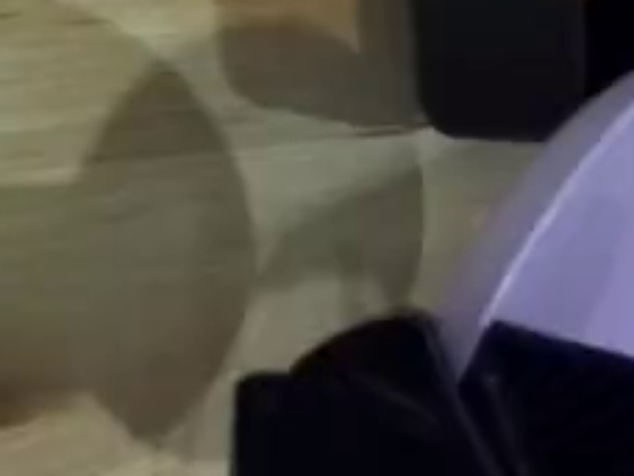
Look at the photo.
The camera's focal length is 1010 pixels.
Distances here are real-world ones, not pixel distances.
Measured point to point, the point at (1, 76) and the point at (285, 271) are 0.146 metres apart.
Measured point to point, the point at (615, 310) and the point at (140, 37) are 0.204 metres apart.
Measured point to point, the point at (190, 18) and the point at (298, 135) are 0.069 metres apart.
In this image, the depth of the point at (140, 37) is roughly 0.376 metres.
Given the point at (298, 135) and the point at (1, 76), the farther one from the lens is the point at (298, 135).
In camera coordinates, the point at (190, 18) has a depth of 0.388 metres.
